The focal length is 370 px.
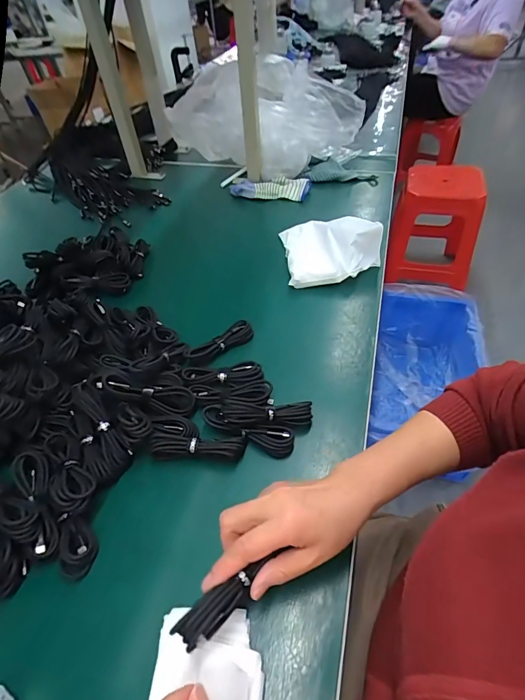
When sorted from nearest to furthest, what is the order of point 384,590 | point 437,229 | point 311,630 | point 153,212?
point 311,630 < point 384,590 < point 153,212 < point 437,229

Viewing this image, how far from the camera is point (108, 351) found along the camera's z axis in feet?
1.77

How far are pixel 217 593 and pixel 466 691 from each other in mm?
168

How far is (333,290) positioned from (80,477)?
18.62 inches

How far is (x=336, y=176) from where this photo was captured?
2.993 feet

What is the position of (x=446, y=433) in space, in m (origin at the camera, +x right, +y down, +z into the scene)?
(0.182, 0.083, 0.361)

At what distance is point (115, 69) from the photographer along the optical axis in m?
0.81

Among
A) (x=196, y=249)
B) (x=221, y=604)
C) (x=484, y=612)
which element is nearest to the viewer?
(x=484, y=612)

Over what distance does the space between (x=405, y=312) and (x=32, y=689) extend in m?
1.43

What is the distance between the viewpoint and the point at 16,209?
937mm

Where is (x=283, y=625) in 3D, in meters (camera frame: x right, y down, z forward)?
(0.018, 0.242, 0.322)

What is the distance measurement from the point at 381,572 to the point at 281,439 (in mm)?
180

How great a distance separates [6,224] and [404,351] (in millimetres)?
1407

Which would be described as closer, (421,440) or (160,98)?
(421,440)

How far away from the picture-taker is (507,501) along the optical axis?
0.732ft

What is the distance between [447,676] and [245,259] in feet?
2.30

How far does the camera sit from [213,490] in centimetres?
45.7

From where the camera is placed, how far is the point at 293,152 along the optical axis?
0.85 metres

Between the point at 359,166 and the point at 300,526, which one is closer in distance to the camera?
the point at 300,526

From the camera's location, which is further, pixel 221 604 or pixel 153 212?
pixel 153 212

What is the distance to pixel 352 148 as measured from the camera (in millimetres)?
1016

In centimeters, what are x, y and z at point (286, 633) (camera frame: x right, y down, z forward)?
(2.1, 24.7, 31.8)

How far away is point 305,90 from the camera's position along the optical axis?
0.78 metres
